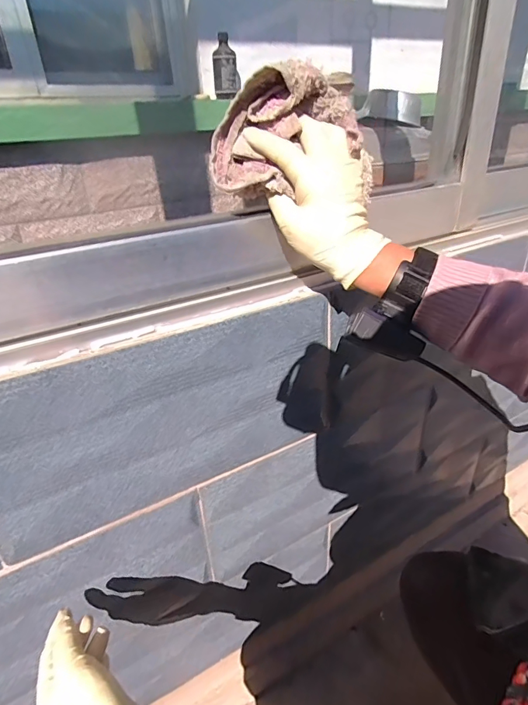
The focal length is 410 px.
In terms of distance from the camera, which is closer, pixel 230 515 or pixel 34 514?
pixel 34 514

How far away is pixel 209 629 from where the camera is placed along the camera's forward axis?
62.1 centimetres

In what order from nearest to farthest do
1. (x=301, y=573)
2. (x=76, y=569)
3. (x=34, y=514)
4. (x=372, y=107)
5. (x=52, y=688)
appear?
(x=52, y=688)
(x=34, y=514)
(x=76, y=569)
(x=301, y=573)
(x=372, y=107)

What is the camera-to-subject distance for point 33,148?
114.0cm

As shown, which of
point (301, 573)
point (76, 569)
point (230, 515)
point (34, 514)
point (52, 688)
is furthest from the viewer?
point (301, 573)

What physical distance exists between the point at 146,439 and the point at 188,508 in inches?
4.54

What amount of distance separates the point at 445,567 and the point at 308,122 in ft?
2.18

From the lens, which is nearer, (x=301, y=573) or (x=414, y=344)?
(x=414, y=344)

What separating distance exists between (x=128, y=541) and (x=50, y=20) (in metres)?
1.39

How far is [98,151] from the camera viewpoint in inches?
47.62

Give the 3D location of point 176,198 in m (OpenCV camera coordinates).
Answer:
(-0.288, -0.503, 1.351)

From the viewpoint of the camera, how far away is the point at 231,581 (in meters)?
0.59

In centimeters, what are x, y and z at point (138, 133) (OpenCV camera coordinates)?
(-35.9, -62.6, 118.2)

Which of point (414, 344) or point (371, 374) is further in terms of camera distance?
point (371, 374)

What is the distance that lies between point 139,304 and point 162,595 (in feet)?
1.27

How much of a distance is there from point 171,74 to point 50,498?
144.2 cm

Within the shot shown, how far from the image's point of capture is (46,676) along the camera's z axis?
13.65 inches

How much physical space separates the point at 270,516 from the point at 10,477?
0.33 meters

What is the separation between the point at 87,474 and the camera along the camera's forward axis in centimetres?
40.6

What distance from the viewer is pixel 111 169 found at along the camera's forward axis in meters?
1.25

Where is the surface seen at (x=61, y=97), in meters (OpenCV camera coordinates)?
(-0.613, -0.770, 1.247)

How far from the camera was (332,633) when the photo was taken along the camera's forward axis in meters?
0.84

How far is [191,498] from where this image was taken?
1.583 ft
